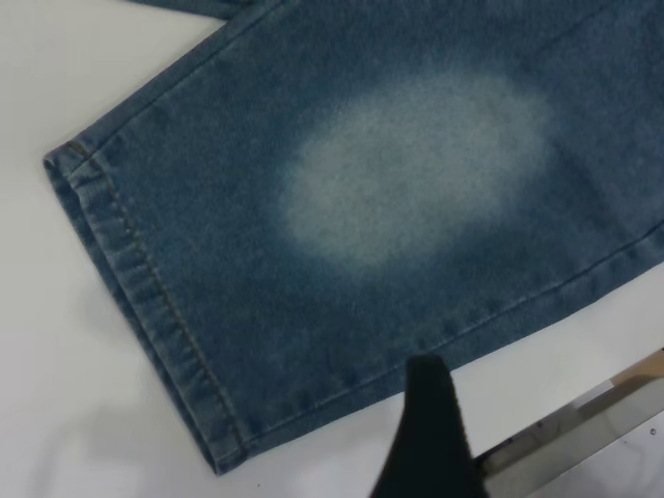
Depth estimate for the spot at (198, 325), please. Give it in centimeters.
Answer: 28.1 cm
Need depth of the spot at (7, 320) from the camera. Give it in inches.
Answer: 10.7 in
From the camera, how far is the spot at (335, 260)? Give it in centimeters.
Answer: 29.4 cm
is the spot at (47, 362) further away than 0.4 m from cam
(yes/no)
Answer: No
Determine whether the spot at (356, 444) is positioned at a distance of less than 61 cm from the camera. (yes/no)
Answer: Yes
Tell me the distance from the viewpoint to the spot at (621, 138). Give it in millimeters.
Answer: 329 mm
